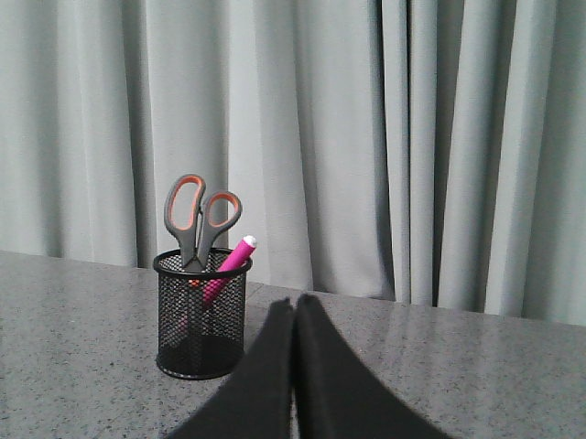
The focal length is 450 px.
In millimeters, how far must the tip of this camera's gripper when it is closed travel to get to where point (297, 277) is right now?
534

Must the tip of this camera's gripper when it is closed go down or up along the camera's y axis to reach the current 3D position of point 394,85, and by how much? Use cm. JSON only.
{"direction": "up", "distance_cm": 19.1}

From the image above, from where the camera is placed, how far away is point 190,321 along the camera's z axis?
395mm

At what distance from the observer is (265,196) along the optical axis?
62.4cm

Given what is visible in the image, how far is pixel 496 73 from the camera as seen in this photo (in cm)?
57.4

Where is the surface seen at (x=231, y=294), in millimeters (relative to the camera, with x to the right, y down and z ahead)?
(-58, 75, 402)

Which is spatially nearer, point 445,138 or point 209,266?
point 209,266

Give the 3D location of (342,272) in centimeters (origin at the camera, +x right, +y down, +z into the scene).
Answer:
(6.9, 9.2, 66.1)

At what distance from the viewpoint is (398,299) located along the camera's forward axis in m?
0.615

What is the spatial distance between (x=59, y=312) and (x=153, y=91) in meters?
0.318

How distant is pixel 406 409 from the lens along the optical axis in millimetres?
67

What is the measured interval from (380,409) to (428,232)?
1.812ft

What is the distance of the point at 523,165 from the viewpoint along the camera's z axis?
55.4 cm

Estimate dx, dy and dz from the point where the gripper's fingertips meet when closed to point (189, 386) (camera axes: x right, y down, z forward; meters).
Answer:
(-0.091, 0.117, 0.263)

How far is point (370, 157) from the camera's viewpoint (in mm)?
609

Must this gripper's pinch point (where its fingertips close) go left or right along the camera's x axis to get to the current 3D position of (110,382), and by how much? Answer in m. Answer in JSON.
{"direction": "left", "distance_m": 0.157}

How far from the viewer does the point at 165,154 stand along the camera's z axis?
2.157 feet

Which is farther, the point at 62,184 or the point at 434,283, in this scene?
the point at 62,184

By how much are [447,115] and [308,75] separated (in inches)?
7.74

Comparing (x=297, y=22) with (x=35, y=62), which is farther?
(x=35, y=62)

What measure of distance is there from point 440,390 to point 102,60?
61.3cm

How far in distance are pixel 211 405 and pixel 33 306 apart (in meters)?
0.559

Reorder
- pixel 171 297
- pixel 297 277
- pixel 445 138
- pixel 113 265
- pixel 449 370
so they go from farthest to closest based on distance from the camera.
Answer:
pixel 113 265 → pixel 297 277 → pixel 445 138 → pixel 449 370 → pixel 171 297

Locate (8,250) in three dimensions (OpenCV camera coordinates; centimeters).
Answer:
(-49.1, 6.8, 77.1)

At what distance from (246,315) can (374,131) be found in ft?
0.952

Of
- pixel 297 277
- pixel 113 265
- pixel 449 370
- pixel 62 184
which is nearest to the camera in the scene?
pixel 449 370

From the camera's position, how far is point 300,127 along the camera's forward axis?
634mm
